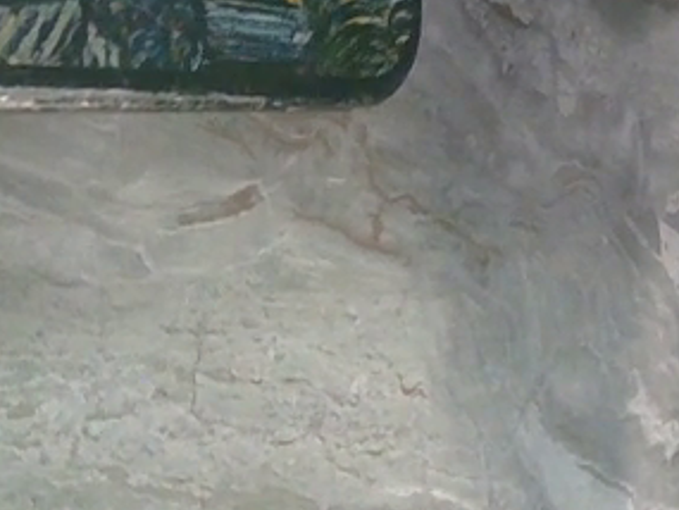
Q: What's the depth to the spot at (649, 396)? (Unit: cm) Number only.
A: 39.3
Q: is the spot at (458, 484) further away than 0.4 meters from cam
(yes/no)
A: no
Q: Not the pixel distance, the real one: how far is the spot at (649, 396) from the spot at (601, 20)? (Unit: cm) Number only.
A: 16.5
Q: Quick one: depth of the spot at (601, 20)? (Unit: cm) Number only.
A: 33.6
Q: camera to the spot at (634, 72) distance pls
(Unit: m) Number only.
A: 0.356
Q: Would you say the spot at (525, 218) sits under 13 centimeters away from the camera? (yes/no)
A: no
